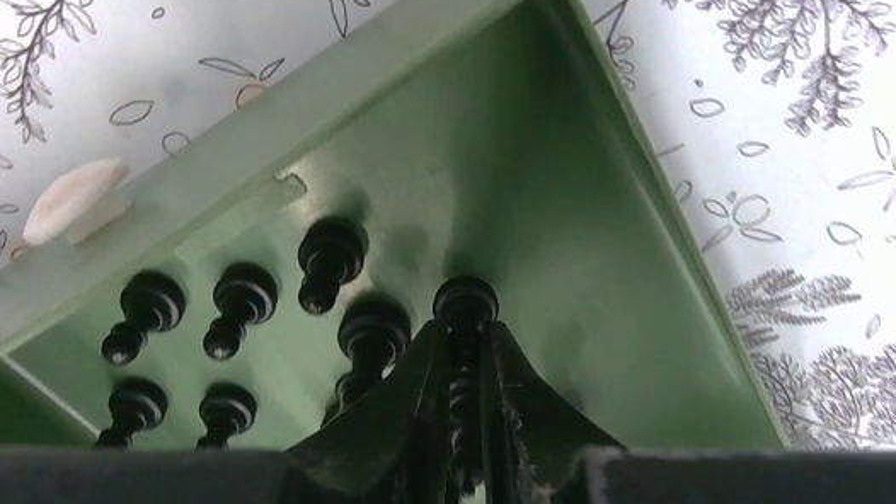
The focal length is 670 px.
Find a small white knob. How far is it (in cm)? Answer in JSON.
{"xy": [79, 205], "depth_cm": 11.1}
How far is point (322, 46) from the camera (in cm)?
13.9
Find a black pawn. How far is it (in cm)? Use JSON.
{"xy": [150, 300], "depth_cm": 16.5}
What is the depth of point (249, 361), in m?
0.183
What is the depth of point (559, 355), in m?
0.178
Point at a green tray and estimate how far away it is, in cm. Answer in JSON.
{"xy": [469, 128], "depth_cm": 14.6}
